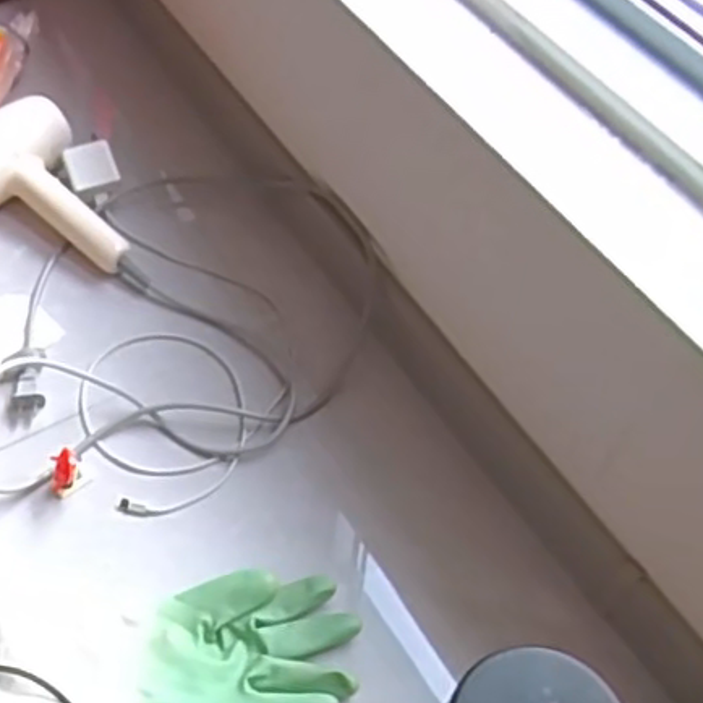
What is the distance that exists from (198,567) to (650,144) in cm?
43.3

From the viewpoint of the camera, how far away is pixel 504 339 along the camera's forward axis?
730 millimetres

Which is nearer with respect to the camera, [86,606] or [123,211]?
[86,606]

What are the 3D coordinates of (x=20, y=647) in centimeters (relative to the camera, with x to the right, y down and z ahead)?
(-24.0, 21.5, 64.0)

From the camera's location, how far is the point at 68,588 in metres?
0.671

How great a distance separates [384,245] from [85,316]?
0.926 feet

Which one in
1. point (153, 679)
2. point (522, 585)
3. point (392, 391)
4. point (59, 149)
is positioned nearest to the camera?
point (153, 679)

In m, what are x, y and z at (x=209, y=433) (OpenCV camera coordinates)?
(-0.119, 0.069, 0.761)

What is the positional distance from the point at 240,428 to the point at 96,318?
0.614 ft

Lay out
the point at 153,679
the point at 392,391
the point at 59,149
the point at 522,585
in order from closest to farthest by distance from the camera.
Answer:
the point at 153,679 < the point at 522,585 < the point at 392,391 < the point at 59,149

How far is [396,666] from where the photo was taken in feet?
2.107

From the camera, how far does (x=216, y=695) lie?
0.620m

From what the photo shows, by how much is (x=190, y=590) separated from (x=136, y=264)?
332mm

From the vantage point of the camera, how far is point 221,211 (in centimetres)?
91.1

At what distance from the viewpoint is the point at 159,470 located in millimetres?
747

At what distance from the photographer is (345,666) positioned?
646 millimetres

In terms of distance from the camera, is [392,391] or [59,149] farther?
[59,149]

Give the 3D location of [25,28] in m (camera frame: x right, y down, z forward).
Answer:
(-0.348, -0.344, 0.975)

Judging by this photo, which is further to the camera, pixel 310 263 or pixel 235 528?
pixel 310 263

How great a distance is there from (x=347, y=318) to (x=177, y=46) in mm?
401

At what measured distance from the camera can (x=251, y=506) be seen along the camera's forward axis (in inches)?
28.49

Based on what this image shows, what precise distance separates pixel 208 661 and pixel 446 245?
374 mm

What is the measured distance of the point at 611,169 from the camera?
0.656 m
